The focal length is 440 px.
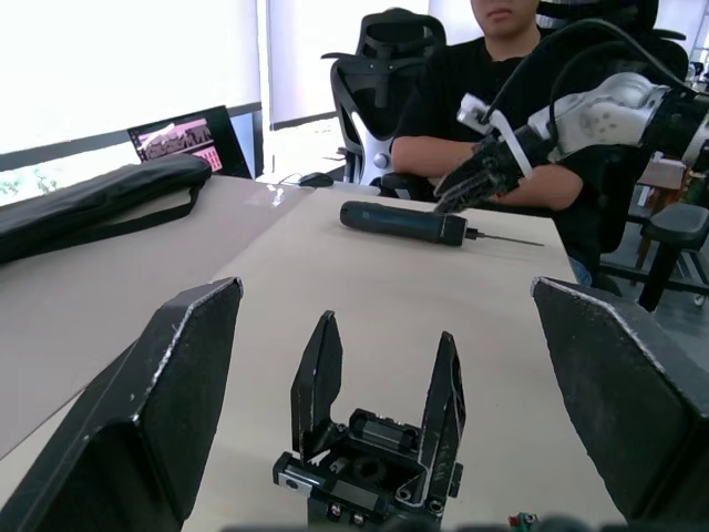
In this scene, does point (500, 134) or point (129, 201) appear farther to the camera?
point (129, 201)

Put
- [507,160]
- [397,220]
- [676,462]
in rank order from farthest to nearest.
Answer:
[397,220]
[507,160]
[676,462]

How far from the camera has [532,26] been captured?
0.864 m

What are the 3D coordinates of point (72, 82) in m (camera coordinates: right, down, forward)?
(-0.570, -0.365, 0.877)

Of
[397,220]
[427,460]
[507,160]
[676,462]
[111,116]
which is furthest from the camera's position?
[111,116]

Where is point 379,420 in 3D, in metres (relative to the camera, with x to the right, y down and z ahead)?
(0.012, 0.079, 0.221)

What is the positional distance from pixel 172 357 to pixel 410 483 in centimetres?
15.5

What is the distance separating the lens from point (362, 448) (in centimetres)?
21.0

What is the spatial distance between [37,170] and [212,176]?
0.344m

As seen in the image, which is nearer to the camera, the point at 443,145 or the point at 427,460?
the point at 427,460

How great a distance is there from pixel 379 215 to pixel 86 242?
14.44 inches

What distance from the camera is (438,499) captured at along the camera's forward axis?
0.594 ft

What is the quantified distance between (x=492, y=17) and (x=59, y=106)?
0.862 metres

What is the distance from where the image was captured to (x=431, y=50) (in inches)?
51.57

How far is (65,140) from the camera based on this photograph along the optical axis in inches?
34.13

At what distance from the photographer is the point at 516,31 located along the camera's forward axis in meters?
0.865

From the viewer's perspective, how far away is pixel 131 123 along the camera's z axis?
100.1cm

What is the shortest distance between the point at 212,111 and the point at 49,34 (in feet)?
1.246

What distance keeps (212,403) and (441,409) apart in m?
0.106

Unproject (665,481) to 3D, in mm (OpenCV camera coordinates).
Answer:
(44, 31, 62)

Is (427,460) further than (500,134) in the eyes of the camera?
No

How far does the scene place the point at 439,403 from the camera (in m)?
0.165

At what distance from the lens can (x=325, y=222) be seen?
0.634 m
